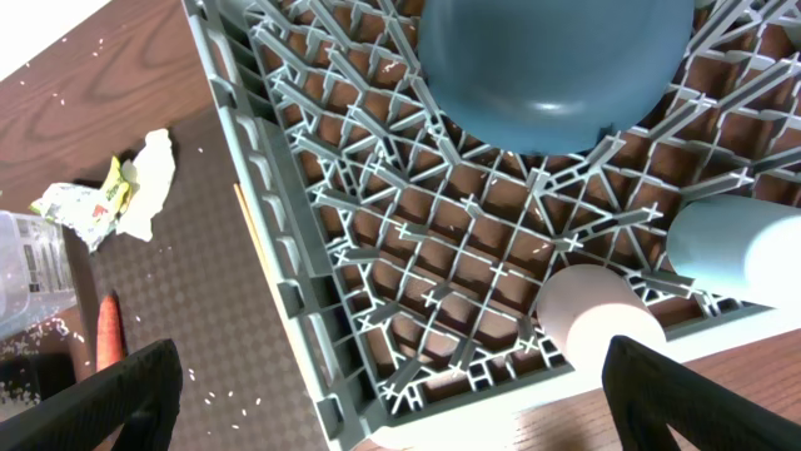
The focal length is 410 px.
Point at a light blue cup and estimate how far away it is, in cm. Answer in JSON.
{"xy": [735, 233], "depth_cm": 24.5}
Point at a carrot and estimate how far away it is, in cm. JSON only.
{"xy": [109, 330], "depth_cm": 46.6}
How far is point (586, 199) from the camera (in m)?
0.344
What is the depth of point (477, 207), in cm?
29.5
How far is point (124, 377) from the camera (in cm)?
7.2
